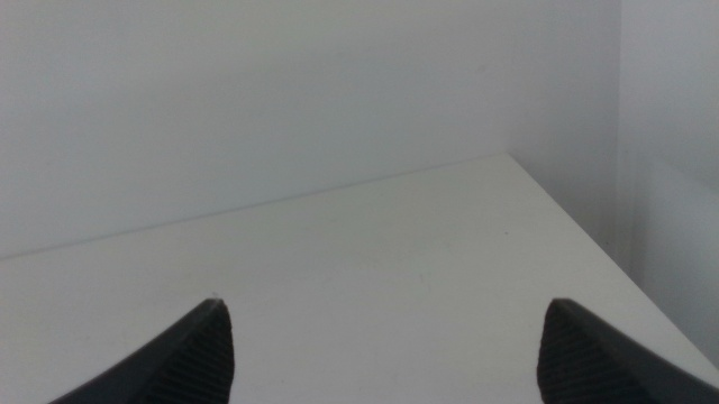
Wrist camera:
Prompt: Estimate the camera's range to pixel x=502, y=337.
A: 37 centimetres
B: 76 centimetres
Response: A

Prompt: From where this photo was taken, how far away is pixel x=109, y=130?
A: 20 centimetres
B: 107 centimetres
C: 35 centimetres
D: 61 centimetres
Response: D

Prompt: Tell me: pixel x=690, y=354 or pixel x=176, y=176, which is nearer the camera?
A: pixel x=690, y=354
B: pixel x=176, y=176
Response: A

